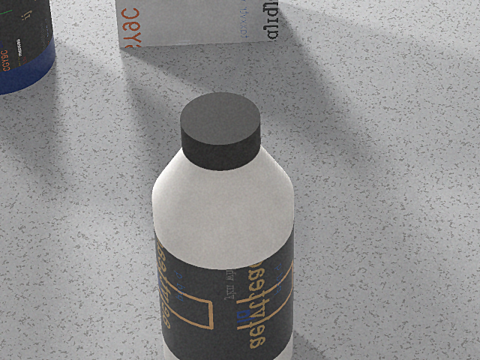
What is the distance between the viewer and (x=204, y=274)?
1.945ft

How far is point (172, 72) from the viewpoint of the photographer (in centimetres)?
79.9

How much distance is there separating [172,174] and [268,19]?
0.235m

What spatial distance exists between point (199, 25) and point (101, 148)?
0.094 meters

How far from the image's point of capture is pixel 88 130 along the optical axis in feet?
2.517

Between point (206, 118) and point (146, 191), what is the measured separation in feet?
0.545

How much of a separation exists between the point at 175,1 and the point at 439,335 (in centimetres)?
23.7

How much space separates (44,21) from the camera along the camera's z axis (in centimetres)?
78.2

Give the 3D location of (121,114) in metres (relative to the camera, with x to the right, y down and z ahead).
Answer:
(-0.060, -0.033, 0.776)

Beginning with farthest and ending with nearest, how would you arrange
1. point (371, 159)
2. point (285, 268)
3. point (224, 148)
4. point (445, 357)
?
point (371, 159) → point (445, 357) → point (285, 268) → point (224, 148)

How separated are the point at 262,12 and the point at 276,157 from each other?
0.302 feet

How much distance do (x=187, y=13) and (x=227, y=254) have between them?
0.246 m

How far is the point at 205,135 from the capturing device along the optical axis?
1.859 feet

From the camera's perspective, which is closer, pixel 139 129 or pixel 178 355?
pixel 178 355

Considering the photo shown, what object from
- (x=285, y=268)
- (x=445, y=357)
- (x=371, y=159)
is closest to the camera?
(x=285, y=268)

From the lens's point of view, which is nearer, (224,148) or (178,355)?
(224,148)

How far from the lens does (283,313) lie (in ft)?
2.051

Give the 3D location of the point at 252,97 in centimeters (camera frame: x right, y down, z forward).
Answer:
(0.6, -4.2, 78.4)

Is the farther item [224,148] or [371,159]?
[371,159]

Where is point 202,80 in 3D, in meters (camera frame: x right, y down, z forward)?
(-0.020, -0.051, 0.794)

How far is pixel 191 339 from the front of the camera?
62.3 cm

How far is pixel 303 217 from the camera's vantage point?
2.362 ft

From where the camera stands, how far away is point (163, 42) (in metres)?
0.812
